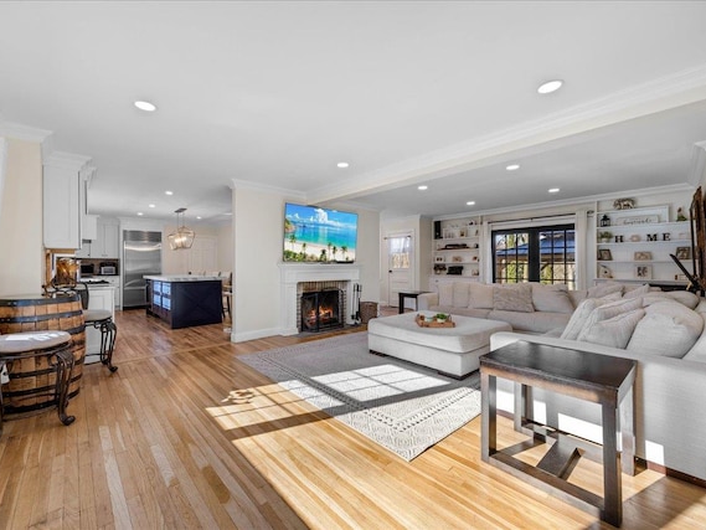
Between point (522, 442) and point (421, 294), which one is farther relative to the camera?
point (421, 294)

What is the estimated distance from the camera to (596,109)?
265 centimetres

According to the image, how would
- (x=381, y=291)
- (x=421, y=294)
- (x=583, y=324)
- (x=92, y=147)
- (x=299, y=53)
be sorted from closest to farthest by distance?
(x=299, y=53)
(x=583, y=324)
(x=92, y=147)
(x=421, y=294)
(x=381, y=291)

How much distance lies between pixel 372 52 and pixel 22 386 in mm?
3415

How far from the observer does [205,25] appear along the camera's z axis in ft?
5.51

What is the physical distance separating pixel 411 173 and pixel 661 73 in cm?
223

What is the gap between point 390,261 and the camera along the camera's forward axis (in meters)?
8.86

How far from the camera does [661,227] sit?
5.62 meters

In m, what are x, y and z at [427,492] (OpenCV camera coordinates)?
(0.38, 1.17, 1.71)

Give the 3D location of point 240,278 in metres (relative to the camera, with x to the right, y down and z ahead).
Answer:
(-1.73, 0.21, 4.89)

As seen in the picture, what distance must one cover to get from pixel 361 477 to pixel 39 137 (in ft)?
13.2

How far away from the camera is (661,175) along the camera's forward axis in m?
4.78

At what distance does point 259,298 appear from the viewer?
5.14 meters

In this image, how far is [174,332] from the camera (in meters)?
5.50

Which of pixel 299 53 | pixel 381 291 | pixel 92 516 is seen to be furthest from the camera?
pixel 381 291

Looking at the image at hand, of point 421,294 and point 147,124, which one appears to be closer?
point 147,124

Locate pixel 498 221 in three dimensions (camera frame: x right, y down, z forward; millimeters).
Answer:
(3234, -971, 7528)

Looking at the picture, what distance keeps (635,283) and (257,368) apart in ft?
20.9

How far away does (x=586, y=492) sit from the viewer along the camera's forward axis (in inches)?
66.3

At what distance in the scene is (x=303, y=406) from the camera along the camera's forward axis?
2693mm

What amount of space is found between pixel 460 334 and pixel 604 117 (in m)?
2.18

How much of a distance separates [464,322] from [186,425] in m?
3.20
